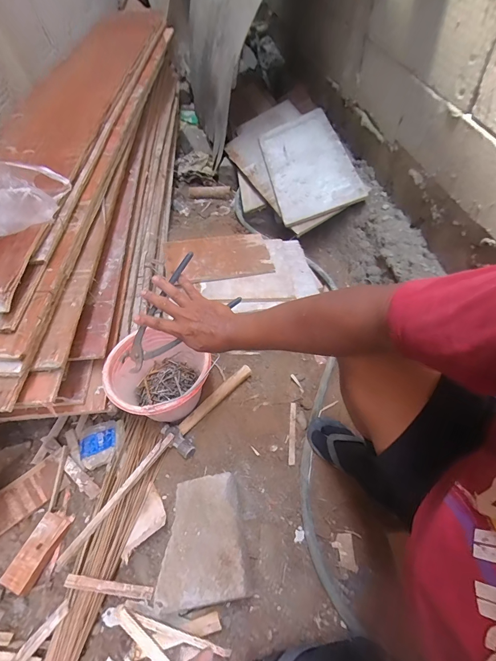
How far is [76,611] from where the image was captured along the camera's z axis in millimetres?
594

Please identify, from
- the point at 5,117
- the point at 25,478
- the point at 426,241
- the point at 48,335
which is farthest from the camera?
the point at 5,117

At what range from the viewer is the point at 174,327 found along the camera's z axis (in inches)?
20.37

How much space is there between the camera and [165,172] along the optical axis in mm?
1521

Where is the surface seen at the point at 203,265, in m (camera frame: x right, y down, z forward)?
(-0.133, -0.192, 0.953)

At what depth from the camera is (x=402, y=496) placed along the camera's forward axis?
2.332 ft

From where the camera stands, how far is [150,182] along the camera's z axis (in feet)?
4.470

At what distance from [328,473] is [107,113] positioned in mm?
1316

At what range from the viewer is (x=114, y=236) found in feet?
3.285

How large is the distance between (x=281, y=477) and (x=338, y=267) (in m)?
0.861

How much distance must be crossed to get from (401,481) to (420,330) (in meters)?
0.557

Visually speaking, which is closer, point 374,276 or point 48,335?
point 48,335

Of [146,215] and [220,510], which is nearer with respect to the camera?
[220,510]

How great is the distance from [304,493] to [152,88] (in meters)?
1.851

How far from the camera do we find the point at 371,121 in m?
1.143

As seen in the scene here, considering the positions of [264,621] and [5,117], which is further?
[5,117]

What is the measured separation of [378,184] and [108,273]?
1.000m

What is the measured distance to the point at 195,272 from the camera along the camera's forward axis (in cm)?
92.4

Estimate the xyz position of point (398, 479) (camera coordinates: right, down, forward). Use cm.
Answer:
(34.0, 33.8, 72.6)

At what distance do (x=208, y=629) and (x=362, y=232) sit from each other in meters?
1.209

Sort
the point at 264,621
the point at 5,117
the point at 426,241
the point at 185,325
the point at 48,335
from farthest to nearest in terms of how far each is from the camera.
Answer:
the point at 5,117
the point at 426,241
the point at 48,335
the point at 264,621
the point at 185,325

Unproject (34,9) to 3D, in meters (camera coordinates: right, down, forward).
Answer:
(-0.918, -1.378, 1.378)

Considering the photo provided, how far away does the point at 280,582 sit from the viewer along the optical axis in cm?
65.4
